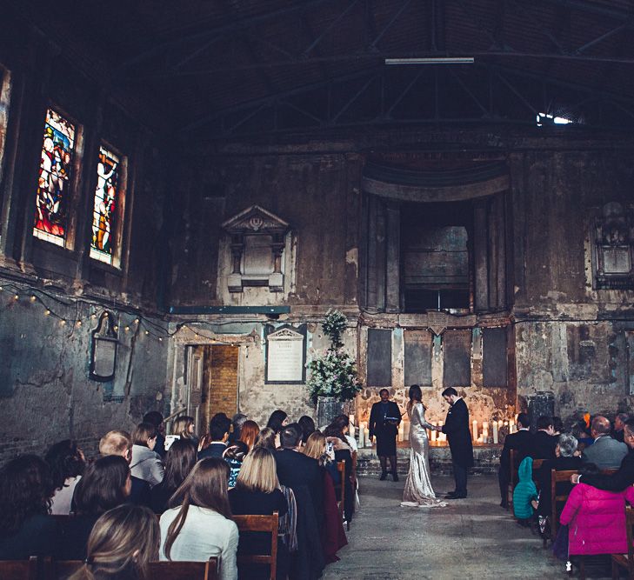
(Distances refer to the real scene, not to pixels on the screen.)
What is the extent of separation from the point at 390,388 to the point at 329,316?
9.59 feet

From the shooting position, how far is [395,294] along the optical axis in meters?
16.8

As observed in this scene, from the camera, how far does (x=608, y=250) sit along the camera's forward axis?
14.1 metres

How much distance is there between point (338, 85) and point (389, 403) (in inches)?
324

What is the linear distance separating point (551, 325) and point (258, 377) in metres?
6.79

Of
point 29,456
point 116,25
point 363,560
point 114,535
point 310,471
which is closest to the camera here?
point 114,535

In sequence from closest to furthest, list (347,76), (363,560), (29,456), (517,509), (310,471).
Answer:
(29,456) < (310,471) < (363,560) < (517,509) < (347,76)

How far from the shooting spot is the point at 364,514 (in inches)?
334

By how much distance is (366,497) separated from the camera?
9.76 m

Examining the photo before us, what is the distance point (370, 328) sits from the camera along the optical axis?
15.7 metres

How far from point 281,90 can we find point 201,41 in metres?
2.87

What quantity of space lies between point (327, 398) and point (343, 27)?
782cm

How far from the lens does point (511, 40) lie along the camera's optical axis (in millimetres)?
13219

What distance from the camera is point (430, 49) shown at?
1426 cm

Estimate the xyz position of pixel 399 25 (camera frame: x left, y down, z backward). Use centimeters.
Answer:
(-175, -561, -1320)

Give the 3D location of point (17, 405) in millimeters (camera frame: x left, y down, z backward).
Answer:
(4501, 1740, -9352)

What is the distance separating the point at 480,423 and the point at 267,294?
611cm

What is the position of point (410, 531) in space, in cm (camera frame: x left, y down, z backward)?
(-112, 290, -745)

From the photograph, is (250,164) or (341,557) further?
(250,164)

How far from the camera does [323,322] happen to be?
14445 millimetres

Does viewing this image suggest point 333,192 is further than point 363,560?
Yes

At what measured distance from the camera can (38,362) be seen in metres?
9.87

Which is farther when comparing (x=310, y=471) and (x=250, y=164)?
(x=250, y=164)
